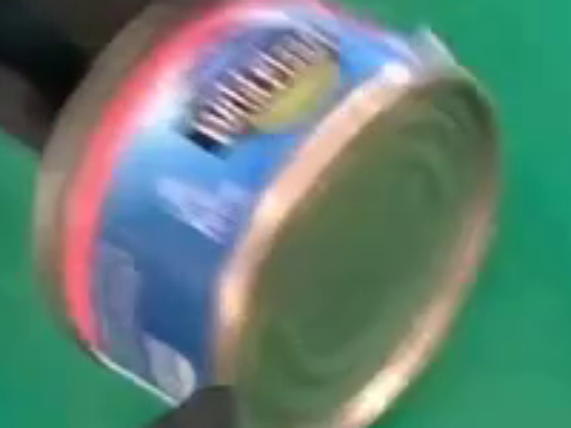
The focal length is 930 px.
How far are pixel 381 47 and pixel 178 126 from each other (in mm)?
34

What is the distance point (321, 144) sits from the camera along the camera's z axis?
138 millimetres

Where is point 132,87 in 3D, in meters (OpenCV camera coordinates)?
(-0.023, -0.019, 0.149)

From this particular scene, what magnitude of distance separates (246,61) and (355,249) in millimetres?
35

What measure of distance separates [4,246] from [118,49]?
0.137 meters

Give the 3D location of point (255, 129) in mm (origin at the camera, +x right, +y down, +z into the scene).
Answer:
(-4, -12, 141)

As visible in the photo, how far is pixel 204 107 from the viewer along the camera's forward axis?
0.474ft

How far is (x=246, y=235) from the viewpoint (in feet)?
0.447

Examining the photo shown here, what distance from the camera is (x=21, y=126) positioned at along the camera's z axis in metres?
0.178

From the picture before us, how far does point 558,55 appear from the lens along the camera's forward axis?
0.230m

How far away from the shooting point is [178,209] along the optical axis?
0.465ft

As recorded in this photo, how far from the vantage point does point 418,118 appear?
0.150 metres

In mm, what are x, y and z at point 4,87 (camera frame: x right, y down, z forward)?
(-49, -22, 171)

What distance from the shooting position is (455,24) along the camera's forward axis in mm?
250

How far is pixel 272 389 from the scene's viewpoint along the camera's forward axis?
0.154 metres

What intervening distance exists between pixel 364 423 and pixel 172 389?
0.152ft
